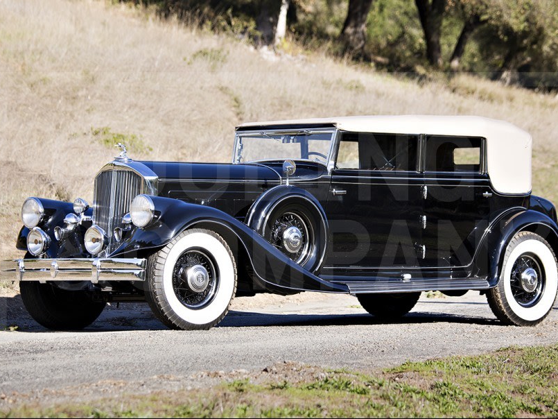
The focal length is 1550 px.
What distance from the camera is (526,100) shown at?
194 ft

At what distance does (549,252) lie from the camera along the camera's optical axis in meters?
16.8

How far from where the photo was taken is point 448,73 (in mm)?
63130

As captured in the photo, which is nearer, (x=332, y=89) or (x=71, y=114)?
(x=71, y=114)

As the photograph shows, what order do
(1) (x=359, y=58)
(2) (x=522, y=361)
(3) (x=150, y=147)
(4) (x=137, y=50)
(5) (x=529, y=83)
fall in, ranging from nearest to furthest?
(2) (x=522, y=361) → (3) (x=150, y=147) → (4) (x=137, y=50) → (1) (x=359, y=58) → (5) (x=529, y=83)

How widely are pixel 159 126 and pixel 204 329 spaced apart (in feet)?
67.1

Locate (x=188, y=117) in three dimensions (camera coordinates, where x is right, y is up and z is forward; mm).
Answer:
(-2050, 2074, 34969)

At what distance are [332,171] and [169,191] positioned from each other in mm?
1817

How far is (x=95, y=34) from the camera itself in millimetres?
39286

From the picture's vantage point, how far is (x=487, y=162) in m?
17.0

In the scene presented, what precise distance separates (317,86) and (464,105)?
331 inches

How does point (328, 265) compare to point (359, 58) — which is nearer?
point (328, 265)

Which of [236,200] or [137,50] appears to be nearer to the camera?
[236,200]

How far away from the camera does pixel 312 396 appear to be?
8194 millimetres

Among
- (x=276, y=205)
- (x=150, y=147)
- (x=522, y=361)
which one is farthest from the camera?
(x=150, y=147)

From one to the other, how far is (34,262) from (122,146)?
1.86 metres

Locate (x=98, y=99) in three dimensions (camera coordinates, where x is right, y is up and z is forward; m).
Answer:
(-3.92, 2.38, 33.62)

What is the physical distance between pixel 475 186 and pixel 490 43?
178 ft

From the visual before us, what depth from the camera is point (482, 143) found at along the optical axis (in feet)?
56.2

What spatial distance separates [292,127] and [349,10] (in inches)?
1785

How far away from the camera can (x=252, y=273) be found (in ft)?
44.0

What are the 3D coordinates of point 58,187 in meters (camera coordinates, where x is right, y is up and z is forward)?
(-3.49, 0.35, 24.58)

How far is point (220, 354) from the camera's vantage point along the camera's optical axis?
35.2 ft
